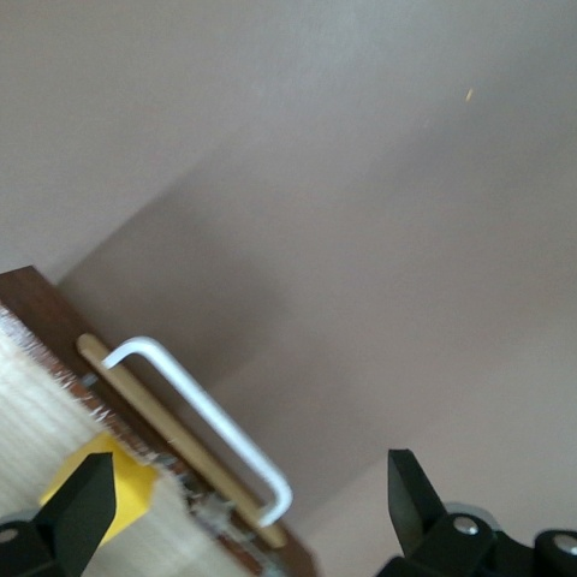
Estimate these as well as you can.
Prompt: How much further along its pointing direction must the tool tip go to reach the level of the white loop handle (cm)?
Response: 13.5 centimeters

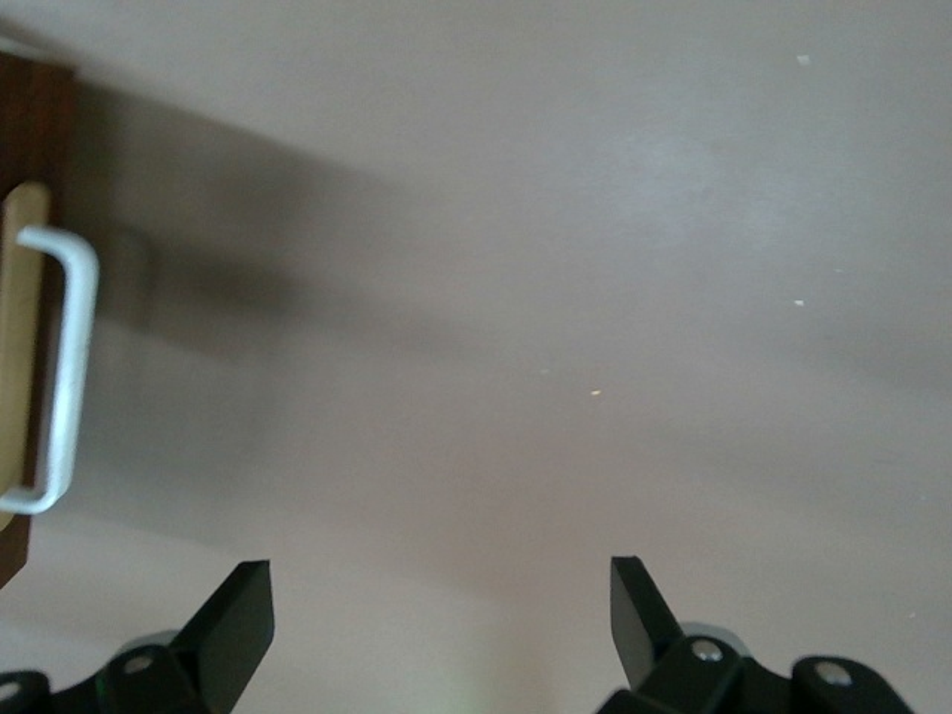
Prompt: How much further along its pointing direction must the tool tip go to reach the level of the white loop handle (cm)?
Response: 14.0 centimeters

